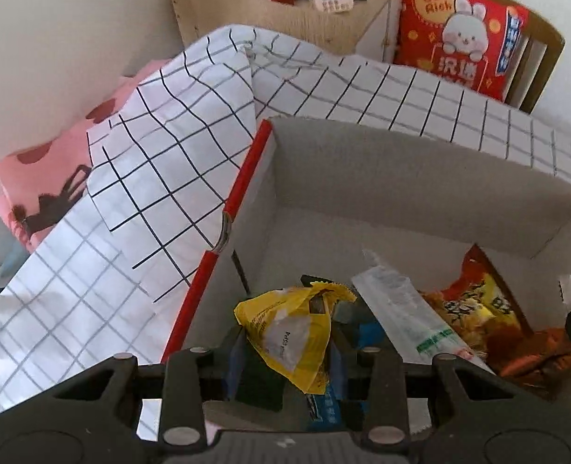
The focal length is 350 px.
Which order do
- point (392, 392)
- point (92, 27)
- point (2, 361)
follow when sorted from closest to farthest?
1. point (392, 392)
2. point (2, 361)
3. point (92, 27)

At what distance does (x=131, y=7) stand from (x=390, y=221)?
517mm

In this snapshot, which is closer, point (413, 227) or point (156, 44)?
point (413, 227)

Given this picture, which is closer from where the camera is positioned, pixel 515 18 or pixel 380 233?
pixel 380 233

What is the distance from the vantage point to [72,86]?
1.372 ft

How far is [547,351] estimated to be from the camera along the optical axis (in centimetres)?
16.7

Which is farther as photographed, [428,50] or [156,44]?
[428,50]

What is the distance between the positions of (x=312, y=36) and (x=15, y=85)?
436 mm

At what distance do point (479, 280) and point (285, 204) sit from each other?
0.605 ft

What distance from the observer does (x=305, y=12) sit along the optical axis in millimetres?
453

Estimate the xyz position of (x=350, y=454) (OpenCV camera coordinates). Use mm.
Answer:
(12, 40, 53)

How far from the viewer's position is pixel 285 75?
1.404 feet

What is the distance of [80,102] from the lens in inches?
17.50

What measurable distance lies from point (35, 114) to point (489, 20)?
38.72 inches

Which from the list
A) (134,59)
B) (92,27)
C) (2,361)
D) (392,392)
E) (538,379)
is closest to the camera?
(392,392)

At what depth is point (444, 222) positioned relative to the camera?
0.951 ft

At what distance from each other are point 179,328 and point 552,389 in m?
0.235

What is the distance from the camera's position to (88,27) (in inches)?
15.50

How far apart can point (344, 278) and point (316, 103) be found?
0.240 meters

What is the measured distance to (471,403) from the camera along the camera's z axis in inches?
2.47

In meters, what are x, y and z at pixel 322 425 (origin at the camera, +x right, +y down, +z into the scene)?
(0.024, 0.124, 0.199)

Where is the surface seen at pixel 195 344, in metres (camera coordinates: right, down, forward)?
(-0.051, 0.064, 0.187)

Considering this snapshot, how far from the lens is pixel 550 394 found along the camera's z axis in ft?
0.520
